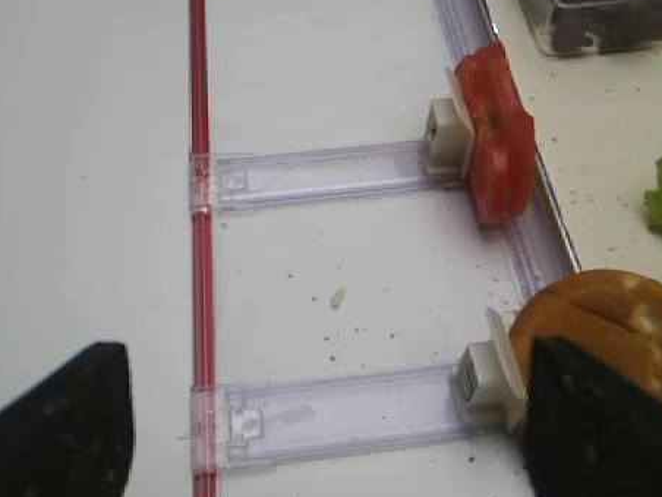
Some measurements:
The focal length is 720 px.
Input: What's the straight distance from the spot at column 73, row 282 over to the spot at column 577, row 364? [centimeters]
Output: 31.6
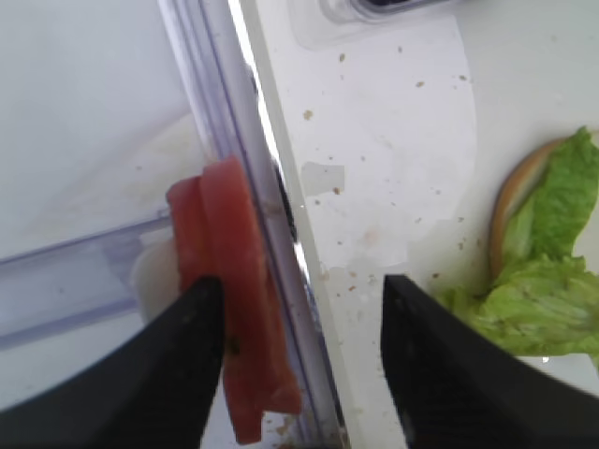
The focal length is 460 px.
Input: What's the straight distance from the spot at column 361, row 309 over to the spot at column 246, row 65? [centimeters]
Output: 11.3
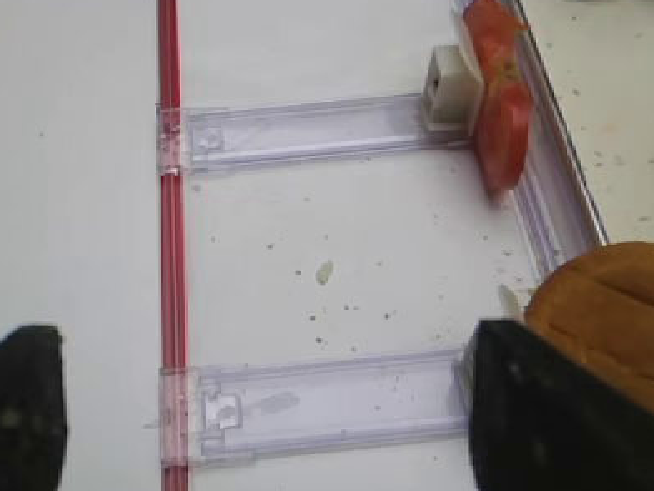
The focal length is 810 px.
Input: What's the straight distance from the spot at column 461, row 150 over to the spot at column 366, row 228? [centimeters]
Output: 6.5
